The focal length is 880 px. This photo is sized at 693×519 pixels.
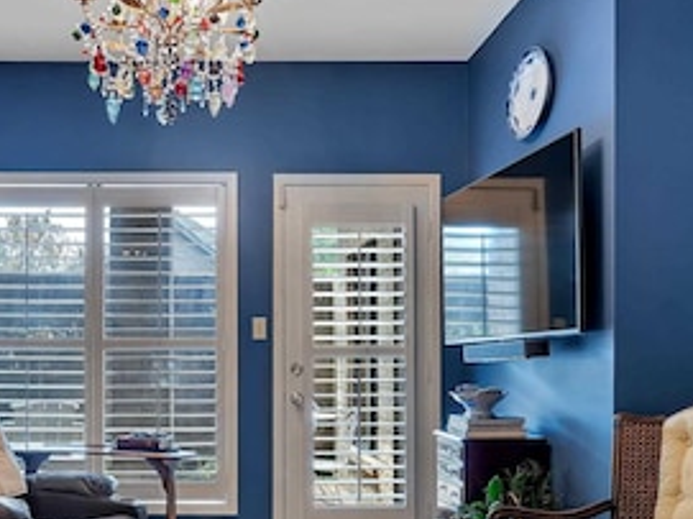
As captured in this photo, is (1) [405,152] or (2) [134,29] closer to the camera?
(2) [134,29]

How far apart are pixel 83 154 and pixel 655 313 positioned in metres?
2.99

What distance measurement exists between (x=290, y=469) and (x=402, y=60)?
2.28m

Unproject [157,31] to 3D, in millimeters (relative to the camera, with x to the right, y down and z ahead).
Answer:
(-594, -698, 2764)

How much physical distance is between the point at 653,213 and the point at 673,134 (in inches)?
10.9

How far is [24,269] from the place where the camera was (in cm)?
457

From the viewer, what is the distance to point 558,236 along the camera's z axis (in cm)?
329

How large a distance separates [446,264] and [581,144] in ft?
3.58

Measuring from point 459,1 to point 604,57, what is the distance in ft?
3.39

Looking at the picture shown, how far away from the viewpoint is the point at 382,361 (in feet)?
15.5

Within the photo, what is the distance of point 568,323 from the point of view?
319cm

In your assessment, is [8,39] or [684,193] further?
[8,39]

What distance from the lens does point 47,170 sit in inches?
182

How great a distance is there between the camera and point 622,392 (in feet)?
10.2

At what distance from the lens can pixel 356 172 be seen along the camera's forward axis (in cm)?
485

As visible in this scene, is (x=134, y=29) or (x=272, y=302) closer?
(x=134, y=29)

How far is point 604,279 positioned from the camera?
10.5ft

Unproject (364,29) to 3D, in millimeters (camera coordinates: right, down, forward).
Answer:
(66, -1096, 4442)

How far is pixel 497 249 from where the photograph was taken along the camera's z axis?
3750 millimetres

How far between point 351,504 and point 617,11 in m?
2.67

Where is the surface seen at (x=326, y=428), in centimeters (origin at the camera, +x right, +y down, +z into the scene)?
(-12, 91, 464)
